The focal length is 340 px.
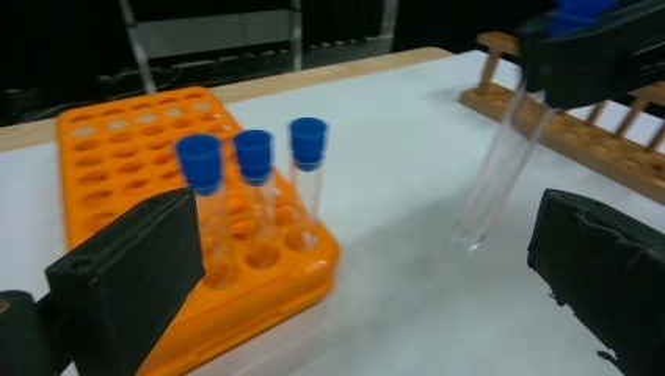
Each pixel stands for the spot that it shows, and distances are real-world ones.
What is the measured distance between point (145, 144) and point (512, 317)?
0.910 feet

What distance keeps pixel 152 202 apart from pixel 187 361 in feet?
0.401

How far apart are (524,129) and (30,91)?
6.733 feet

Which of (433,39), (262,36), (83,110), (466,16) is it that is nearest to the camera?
(83,110)

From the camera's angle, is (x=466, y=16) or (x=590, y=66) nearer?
(x=590, y=66)

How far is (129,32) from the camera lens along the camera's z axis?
1378mm

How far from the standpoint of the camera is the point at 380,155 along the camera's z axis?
341 millimetres

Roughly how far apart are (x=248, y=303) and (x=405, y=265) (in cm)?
11.9

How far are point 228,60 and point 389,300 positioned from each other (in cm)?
221.2

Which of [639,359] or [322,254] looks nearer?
[639,359]

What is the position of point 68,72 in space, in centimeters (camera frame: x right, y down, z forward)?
(-108.6, -47.6, 138.6)

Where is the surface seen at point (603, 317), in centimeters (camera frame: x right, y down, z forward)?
(5.3, 2.5, 6.7)

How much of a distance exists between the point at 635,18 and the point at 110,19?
205.9cm

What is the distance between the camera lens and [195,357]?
0.165 metres

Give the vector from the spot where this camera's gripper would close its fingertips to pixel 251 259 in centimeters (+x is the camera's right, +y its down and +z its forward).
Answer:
(-5.2, 2.9, 6.3)

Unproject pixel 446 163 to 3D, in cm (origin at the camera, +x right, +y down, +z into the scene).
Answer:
(11.2, -2.5, 33.6)

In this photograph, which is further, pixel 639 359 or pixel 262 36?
pixel 262 36

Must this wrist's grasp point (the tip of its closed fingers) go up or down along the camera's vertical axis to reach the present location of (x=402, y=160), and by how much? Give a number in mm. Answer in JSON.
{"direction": "up", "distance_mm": 35}

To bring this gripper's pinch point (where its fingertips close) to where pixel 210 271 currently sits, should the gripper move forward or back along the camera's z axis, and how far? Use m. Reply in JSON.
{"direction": "forward", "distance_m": 0.055}

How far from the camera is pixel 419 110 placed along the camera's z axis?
42.2 cm

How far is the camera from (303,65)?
2.196 m

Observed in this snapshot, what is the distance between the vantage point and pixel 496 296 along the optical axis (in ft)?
0.730

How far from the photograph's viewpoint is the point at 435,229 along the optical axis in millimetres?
267

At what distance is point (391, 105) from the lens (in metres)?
0.428

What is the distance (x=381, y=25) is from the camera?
257.8 centimetres

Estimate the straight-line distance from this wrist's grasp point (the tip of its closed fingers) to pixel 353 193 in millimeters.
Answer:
181

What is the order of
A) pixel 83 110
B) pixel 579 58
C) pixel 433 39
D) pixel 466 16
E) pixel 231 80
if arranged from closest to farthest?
pixel 579 58 < pixel 83 110 < pixel 466 16 < pixel 433 39 < pixel 231 80
